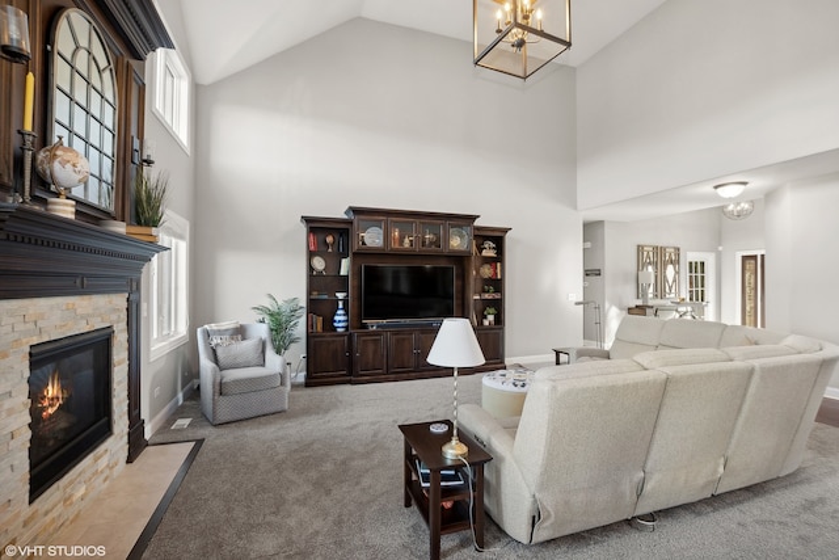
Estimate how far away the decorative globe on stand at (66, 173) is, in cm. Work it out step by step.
Edge pixels: (62, 138), (62, 216)
Physical size ≈ 38.4 cm
Apparent size = 216 - 138 = 78 px
Focal length ≈ 390 px
Distance from the camera = focal length * physical size / apparent size = 390 * 38.4 / 78 = 192.0 cm
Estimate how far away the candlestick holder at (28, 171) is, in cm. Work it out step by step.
Edge pixels: (27, 130), (29, 203)
Physical size ≈ 32.5 cm
Apparent size = sqrt((29 - 27)^2 + (203 - 130)^2) = 73 px
Distance from the camera = focal length * physical size / apparent size = 390 * 32.5 / 73 = 173.6 cm
